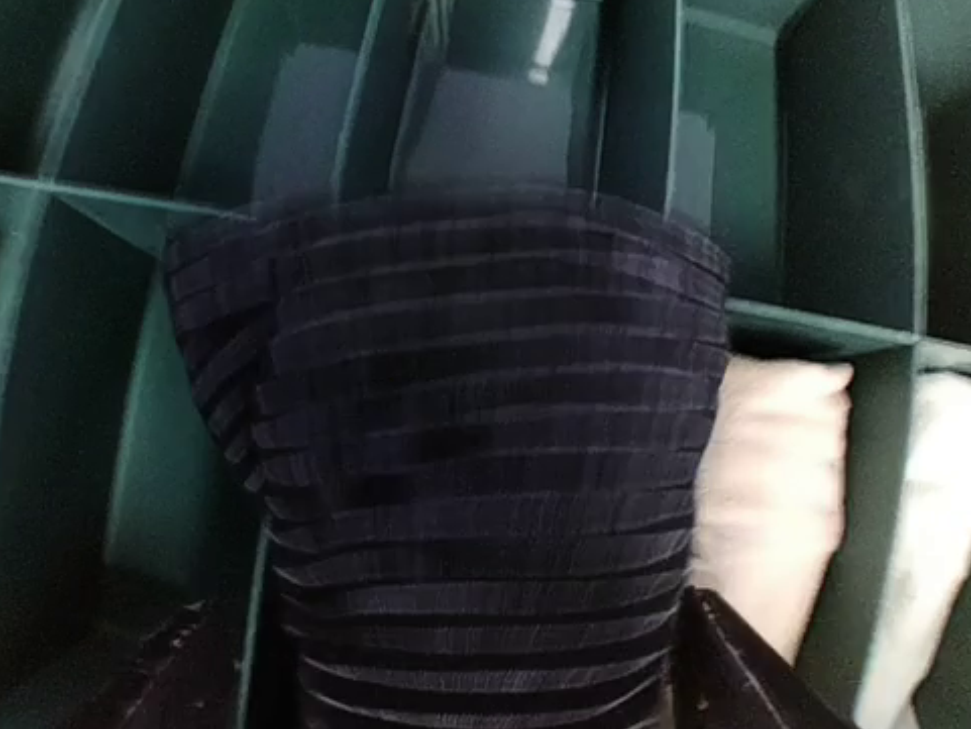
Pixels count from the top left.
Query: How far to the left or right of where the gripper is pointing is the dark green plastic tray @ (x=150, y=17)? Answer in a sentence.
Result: Measured sideways from the fingers, the position of the dark green plastic tray is 7.0cm left.
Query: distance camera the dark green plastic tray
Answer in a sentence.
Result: The dark green plastic tray appears at a camera distance of 14.7cm.
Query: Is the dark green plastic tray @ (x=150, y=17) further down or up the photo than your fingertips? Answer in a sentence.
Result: In the photo, the dark green plastic tray @ (x=150, y=17) appears further up.
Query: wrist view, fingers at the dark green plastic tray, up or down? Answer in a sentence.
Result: Seen from the hand camera, aiming at the dark green plastic tray calls for a shift up.
